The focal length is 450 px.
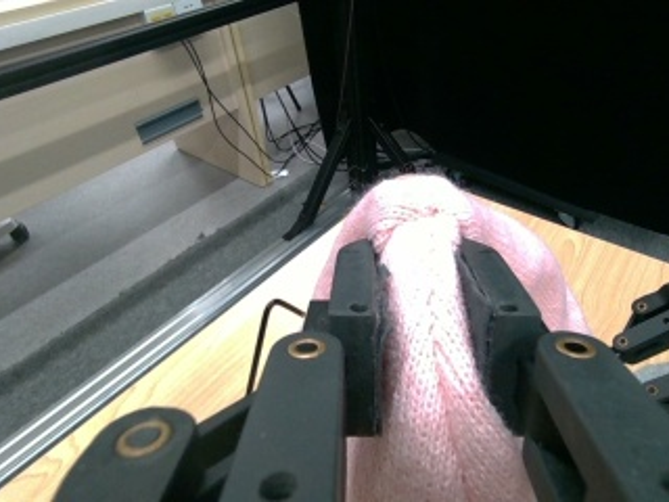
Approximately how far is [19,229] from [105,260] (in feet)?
1.201

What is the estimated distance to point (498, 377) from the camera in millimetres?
78

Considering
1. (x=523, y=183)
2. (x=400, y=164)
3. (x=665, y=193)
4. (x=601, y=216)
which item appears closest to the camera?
(x=665, y=193)

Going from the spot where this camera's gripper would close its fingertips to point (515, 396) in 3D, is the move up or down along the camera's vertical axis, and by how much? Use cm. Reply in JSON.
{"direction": "down", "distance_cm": 1.9}

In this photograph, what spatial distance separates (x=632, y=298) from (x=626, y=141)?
86.2 centimetres

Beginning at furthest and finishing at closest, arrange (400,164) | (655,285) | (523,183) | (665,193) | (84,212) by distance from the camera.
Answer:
1. (84,212)
2. (400,164)
3. (523,183)
4. (665,193)
5. (655,285)

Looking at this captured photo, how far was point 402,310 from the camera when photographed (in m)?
0.089

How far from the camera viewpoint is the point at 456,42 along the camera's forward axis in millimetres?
1263

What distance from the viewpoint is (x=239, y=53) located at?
141.7cm

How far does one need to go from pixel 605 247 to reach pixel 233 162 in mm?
1468

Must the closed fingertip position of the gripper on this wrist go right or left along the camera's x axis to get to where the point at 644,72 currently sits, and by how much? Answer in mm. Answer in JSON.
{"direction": "right", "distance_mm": 689}

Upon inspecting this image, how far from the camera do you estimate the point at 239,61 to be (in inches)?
56.40

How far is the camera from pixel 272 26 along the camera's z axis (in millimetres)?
1478

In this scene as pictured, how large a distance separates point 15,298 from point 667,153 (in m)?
1.818

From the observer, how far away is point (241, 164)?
171.8cm

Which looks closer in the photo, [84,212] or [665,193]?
[665,193]

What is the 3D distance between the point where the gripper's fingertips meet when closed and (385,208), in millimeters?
18

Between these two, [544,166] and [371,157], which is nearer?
[544,166]

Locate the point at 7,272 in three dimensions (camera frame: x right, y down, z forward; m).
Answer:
(-1.019, 0.069, 1.480)

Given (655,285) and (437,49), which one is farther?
(437,49)

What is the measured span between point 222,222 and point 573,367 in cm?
157.1

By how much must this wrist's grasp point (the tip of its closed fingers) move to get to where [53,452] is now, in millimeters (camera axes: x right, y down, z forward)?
(-243, 155, 265)

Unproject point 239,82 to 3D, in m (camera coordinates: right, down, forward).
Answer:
(-0.303, -0.542, 1.476)

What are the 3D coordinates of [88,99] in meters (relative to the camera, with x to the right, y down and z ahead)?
(-0.610, -0.378, 1.166)

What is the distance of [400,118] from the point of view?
62.73 inches

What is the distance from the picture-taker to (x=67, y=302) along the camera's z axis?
4.451 ft
